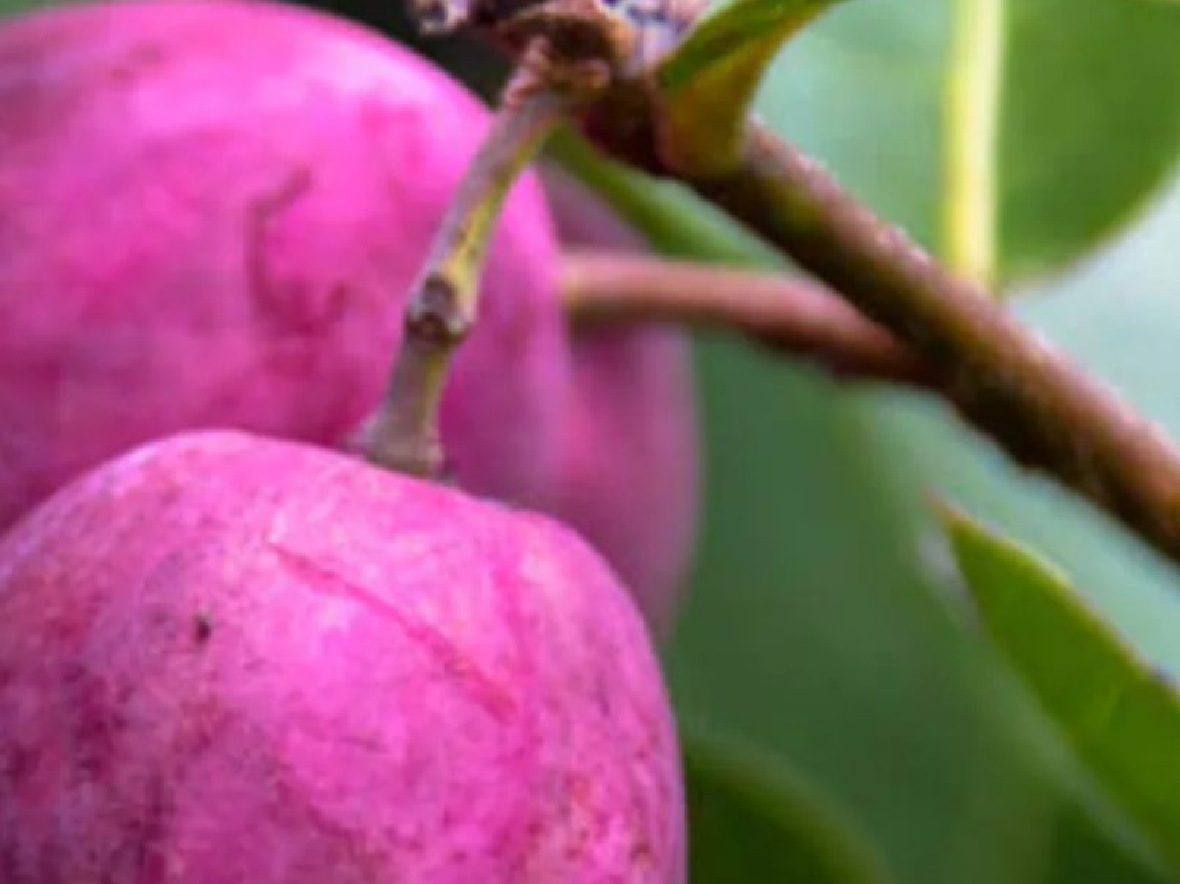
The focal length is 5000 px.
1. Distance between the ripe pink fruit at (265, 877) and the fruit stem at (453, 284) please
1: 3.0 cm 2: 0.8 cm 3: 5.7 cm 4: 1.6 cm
1
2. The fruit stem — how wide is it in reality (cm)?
0.3 cm.
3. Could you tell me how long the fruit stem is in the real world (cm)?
1.9 cm.
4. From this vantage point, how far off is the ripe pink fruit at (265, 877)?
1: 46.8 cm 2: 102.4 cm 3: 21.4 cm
3
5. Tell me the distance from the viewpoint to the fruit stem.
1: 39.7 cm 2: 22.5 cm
2
